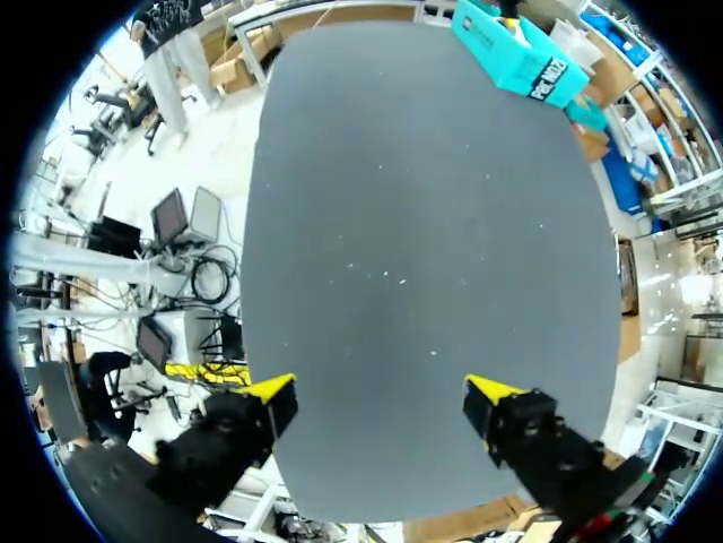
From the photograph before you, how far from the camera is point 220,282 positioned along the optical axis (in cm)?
93.0

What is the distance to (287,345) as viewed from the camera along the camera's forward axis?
0.924ft

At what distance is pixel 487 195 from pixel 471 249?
9.2cm

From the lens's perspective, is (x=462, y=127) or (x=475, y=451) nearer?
(x=475, y=451)

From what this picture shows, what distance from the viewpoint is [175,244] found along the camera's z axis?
2.645 feet

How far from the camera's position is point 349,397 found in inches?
10.97

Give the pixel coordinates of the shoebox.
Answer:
[521,55]

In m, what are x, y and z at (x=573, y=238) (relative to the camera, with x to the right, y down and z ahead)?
(0.344, -0.089, 0.301)

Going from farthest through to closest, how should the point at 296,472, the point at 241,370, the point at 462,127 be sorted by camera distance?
the point at 241,370 → the point at 462,127 → the point at 296,472

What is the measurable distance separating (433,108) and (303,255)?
32.8 cm

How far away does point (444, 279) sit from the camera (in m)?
0.29

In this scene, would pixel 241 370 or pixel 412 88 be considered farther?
pixel 241 370

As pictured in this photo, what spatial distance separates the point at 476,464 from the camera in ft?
0.90

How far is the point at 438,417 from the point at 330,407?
14.6 cm

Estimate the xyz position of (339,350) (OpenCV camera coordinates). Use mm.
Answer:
(-46, 75, 282)

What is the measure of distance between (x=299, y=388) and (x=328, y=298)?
0.12 metres

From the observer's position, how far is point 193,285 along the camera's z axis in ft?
2.89

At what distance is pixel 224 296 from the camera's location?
923mm
